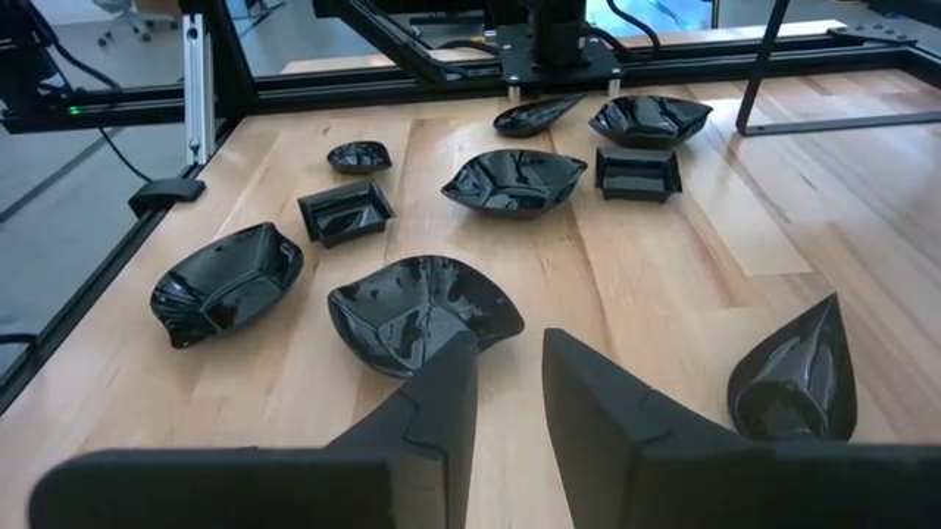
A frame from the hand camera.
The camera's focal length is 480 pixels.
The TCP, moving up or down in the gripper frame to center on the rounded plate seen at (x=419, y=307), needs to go 6 cm down.
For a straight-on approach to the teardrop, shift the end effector 15 cm right and 7 cm down.
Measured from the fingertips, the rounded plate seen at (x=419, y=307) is 16 cm away.
